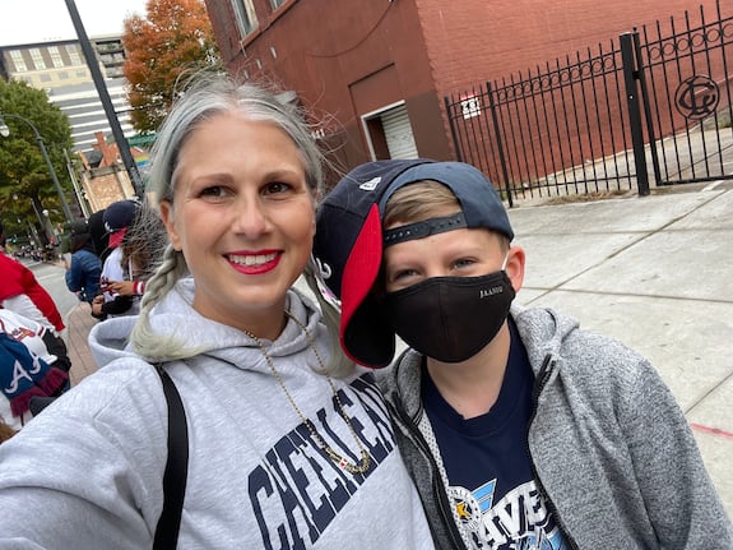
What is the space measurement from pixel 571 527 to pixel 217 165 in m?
1.10

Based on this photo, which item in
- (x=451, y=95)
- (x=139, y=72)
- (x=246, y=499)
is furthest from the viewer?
(x=139, y=72)

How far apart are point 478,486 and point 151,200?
1.09 metres

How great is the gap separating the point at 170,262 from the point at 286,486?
655 millimetres

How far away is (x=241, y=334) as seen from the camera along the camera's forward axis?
1202 millimetres

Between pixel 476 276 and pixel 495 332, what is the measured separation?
0.52 ft

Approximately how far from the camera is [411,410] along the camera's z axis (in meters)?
1.35

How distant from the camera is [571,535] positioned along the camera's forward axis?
1162 mm

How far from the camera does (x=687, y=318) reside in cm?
336

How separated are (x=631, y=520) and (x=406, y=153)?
11.1 meters

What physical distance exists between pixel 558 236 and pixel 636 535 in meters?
5.40

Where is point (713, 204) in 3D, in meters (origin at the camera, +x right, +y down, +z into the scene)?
(3.60, -0.73, 5.59)

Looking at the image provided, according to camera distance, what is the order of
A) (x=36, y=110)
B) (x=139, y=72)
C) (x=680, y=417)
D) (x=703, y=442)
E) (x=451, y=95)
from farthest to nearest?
(x=36, y=110)
(x=139, y=72)
(x=451, y=95)
(x=703, y=442)
(x=680, y=417)

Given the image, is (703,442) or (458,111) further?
(458,111)

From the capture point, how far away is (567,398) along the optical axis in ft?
3.98

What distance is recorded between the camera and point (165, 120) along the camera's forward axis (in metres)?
1.33

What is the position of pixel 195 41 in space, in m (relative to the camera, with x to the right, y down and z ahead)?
(-7.92, -10.82, 24.76)

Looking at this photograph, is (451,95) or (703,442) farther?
(451,95)

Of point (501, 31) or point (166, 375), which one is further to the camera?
point (501, 31)

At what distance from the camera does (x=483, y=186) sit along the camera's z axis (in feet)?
4.31

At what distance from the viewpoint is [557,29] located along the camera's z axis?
37.7ft

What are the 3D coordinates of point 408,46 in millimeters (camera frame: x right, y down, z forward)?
(784, -4257, 9997)

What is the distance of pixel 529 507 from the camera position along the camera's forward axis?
47.2 inches
